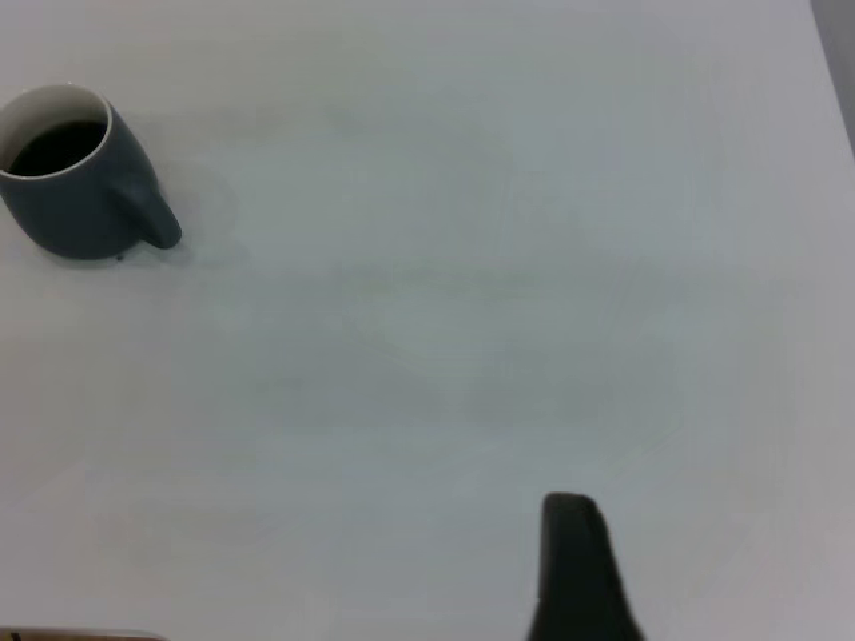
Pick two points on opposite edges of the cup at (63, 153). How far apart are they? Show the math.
Physical size: about 11.3 cm
Opposite edges: (34, 90), (111, 257)
Size in pixels = sqrt((111 - 34)^2 + (257 - 90)^2) = 184 px
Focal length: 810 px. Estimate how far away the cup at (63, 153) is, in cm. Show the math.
Depth = focal length * physical size / size in pixels = 810 * 11.3 / 184 = 49.7 cm
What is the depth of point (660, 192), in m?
0.570
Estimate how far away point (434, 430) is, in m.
0.486
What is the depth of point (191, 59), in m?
0.625
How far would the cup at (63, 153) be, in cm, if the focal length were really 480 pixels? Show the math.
Depth = focal length * physical size / size in pixels = 480 * 11.3 / 184 = 29.5 cm
